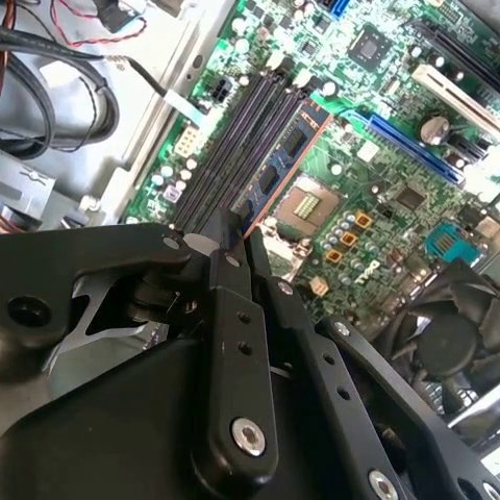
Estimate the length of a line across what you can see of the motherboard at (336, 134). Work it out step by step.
Physical size ≈ 24.2 cm
Endpoints: (206, 69), (496, 215)
Size in pixels = √((496 - 206)² + (215 - 69)²) = 325 px
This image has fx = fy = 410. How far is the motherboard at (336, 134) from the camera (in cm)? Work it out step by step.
Depth = focal length · physical size / size in pixels = 410 · 24.2 / 325 = 30.5 cm
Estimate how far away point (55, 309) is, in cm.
7.1
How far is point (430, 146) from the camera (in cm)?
29.8
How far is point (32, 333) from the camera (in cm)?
6.5
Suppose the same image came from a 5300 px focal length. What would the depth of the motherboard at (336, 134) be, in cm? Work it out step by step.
Depth = focal length · physical size / size in pixels = 5300 · 24.2 / 325 = 394.6 cm
